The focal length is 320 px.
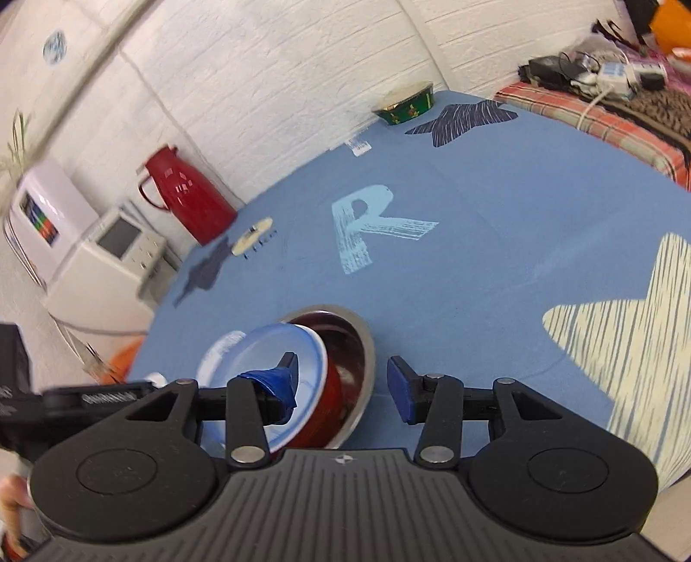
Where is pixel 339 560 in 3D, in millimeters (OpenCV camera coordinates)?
(-1, 39, 32)

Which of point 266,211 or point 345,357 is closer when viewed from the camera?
point 345,357

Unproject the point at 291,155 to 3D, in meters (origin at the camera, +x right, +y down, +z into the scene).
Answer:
(-0.148, -0.344, 0.823)

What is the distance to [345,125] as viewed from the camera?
2.578 ft

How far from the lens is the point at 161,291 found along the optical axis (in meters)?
0.88

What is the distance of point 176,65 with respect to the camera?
623mm

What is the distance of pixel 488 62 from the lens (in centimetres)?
68.2

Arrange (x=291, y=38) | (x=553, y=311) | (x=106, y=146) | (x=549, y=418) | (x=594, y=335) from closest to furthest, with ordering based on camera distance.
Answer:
1. (x=549, y=418)
2. (x=594, y=335)
3. (x=553, y=311)
4. (x=291, y=38)
5. (x=106, y=146)

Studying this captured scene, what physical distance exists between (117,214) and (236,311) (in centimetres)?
69.6

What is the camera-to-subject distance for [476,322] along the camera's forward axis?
226 mm

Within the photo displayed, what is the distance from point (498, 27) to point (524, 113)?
1.693 feet

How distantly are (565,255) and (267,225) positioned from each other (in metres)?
0.55

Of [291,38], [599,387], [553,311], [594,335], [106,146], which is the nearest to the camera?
[599,387]

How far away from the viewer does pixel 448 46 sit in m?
0.66

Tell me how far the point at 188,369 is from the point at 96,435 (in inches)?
15.88

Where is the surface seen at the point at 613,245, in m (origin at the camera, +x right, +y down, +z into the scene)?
(0.212, -0.029, 0.189)

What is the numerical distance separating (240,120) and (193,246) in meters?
0.43

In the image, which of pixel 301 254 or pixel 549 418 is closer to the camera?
pixel 549 418

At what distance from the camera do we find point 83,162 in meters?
0.72

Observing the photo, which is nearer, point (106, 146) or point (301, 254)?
point (301, 254)

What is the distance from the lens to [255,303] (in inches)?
16.85

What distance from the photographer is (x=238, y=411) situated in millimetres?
72

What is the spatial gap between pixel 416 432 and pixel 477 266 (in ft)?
0.48
